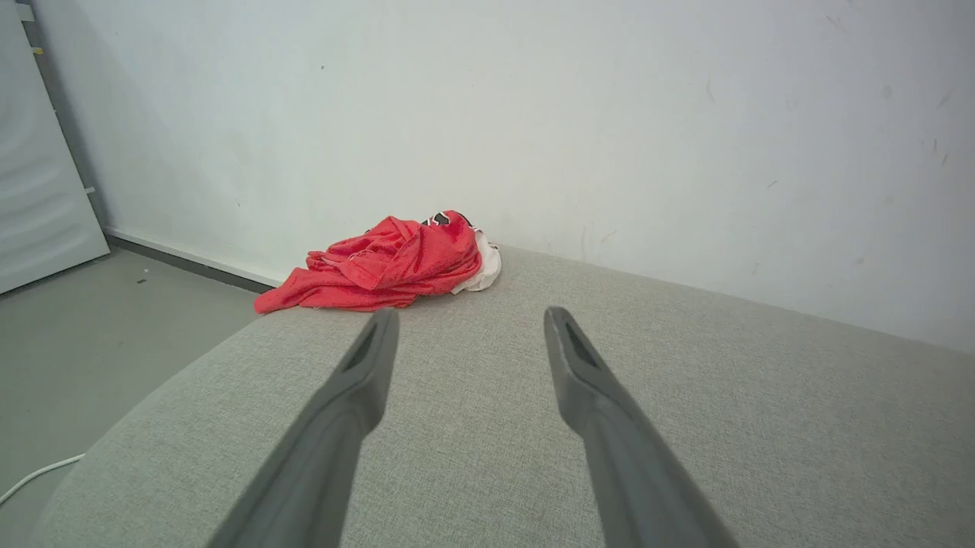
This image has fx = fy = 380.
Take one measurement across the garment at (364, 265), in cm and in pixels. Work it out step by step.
Real size ≈ 21.2 cm
Endpoints: (292, 273), (479, 253)
Size in pixels = sqrt((479 - 292)^2 + (273 - 253)^2) = 188 px
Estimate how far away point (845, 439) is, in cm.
25.5
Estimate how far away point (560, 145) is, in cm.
60.1
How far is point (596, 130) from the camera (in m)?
0.572
